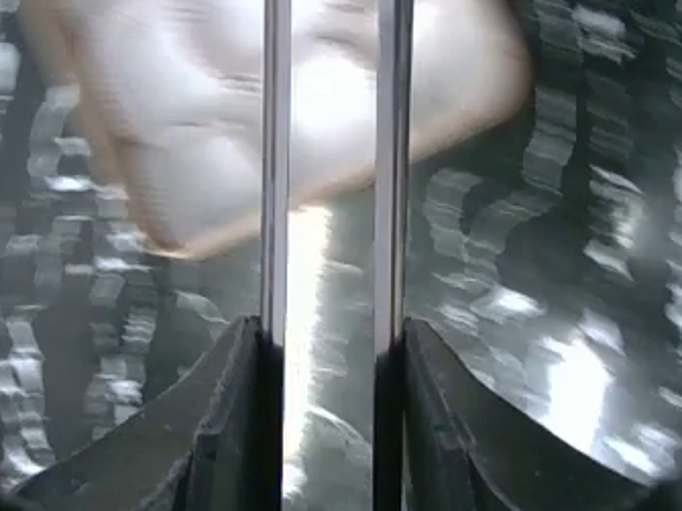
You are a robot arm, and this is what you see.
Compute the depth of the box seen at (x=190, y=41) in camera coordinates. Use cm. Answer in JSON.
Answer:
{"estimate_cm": 37}
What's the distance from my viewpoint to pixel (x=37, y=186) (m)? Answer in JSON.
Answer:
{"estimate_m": 0.44}
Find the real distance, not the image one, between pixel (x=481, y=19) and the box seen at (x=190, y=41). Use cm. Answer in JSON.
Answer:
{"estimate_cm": 13}
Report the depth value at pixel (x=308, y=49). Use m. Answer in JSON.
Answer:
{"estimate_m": 0.35}
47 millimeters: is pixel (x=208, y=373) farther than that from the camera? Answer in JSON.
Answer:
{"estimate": true}
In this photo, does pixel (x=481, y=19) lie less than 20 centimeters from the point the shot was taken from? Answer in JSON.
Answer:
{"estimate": false}
